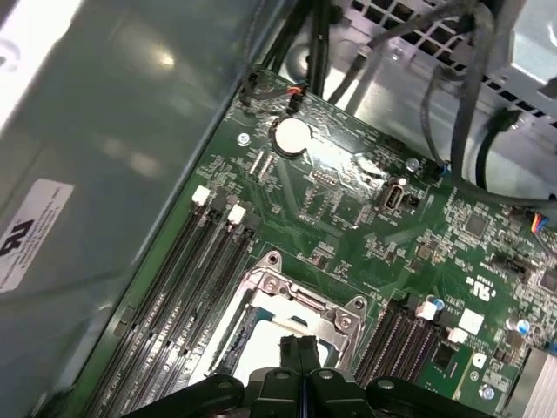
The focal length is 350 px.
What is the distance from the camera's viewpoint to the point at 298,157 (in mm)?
199

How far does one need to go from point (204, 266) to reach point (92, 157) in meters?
0.11

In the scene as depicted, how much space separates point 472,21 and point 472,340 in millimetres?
171

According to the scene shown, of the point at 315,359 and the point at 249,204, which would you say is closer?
the point at 315,359

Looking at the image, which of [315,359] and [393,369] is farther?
[393,369]

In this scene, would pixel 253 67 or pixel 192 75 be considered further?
pixel 253 67

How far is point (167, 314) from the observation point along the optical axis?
186 millimetres

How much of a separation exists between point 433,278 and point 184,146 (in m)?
0.16

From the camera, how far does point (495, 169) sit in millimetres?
224

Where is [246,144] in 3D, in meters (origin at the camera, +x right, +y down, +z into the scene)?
(-0.017, -0.039, 0.196)

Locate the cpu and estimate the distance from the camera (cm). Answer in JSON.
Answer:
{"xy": [262, 344], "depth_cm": 18.3}

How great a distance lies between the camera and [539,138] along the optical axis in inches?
9.01

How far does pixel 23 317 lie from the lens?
9.9cm

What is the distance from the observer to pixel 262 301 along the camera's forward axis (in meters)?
0.19

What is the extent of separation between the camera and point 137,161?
12.3cm

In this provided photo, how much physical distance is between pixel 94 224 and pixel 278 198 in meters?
0.10

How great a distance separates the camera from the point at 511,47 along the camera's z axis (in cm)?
12.7

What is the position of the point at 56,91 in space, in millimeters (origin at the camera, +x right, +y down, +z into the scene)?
(-43, -24, 67)
